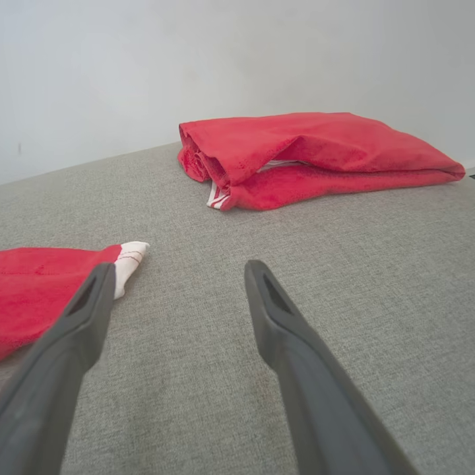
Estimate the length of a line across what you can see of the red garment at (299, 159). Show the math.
True size ≈ 22.8 cm
Opposite edges: (184, 168), (438, 150)
Apparent size = sqrt((438 - 184)^2 + (168 - 150)^2) = 255 px
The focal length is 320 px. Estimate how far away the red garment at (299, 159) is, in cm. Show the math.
Depth = focal length * true size / apparent size = 320 * 22.8 / 255 = 28.6 cm
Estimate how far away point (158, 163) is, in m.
0.37
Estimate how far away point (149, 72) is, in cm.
52.5
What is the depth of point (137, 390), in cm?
16.0
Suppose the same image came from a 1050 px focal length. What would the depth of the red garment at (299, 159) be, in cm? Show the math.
Depth = focal length * true size / apparent size = 1050 * 22.8 / 255 = 93.9 cm
